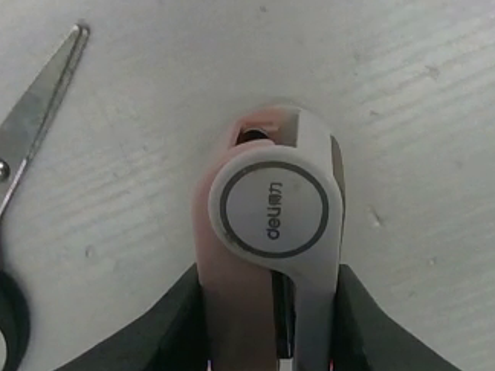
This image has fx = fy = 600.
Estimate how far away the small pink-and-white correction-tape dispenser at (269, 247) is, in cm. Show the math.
Actual size: about 2.9 cm
Opposite edges: (196, 247), (339, 247)
Size in pixels = 339 - 196 = 143 px
Distance = focal length * actual size / size in pixels = 600 * 2.9 / 143 = 12.2 cm
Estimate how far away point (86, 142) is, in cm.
13.7
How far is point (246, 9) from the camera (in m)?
0.126
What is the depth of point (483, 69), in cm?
13.3
